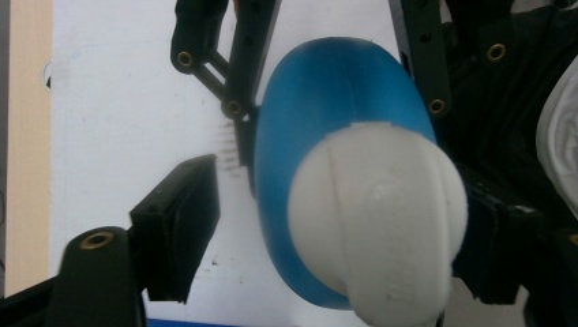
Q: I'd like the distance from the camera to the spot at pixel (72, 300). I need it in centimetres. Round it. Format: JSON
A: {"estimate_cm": 6}
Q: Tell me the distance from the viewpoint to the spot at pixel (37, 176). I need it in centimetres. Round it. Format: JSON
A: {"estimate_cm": 44}
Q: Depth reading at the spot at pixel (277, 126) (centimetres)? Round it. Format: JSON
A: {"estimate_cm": 6}
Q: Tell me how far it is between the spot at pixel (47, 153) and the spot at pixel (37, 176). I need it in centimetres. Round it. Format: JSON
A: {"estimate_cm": 4}
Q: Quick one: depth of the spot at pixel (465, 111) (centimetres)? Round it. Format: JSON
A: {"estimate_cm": 45}
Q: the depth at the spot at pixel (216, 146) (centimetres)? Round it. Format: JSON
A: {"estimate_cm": 39}
